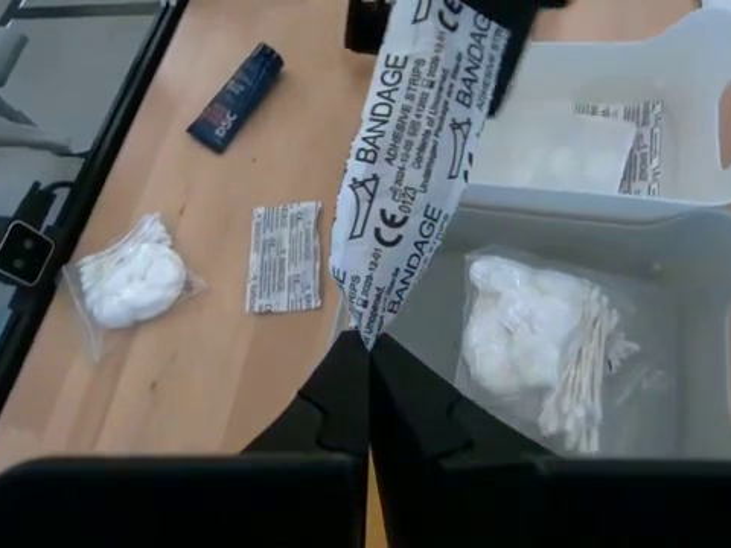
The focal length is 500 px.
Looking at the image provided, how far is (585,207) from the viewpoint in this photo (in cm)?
28.0

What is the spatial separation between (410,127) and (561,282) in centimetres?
21.1

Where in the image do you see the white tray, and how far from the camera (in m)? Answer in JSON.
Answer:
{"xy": [690, 92], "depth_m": 0.338}

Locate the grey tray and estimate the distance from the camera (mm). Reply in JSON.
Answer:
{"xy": [690, 379], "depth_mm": 279}

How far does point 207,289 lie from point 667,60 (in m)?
0.355

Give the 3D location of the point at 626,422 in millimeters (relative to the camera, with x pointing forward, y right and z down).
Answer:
(290, 146, 84)

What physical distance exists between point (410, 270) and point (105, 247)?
0.382 m

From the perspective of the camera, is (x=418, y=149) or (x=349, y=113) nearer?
(x=418, y=149)

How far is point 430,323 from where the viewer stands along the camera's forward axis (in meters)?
0.335

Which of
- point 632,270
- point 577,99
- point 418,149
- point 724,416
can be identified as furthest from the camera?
point 577,99

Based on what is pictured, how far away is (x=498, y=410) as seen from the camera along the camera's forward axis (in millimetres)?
268

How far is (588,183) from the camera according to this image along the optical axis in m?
0.349

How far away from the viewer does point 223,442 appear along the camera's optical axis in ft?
1.061

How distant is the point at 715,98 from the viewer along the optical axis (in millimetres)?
316

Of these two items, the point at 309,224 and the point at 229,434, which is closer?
the point at 229,434

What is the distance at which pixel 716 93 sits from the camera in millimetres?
313

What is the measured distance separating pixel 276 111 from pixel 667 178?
11.95 inches

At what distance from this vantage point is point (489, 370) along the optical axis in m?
0.266

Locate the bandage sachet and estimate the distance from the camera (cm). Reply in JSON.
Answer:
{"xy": [408, 145], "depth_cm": 9.9}

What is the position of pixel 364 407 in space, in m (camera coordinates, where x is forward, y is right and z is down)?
(0.072, 0.000, 0.019)
